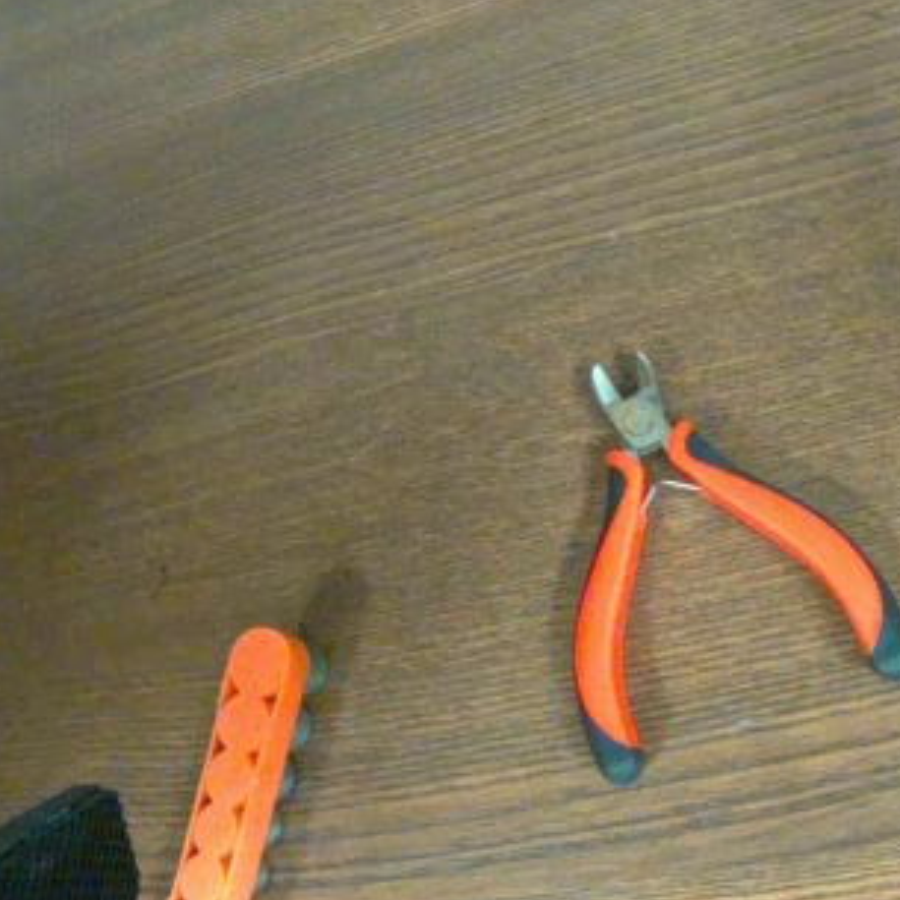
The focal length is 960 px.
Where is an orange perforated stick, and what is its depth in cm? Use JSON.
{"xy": [278, 668], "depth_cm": 25.2}
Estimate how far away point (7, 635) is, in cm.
31.1
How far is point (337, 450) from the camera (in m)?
0.29
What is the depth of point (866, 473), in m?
0.24
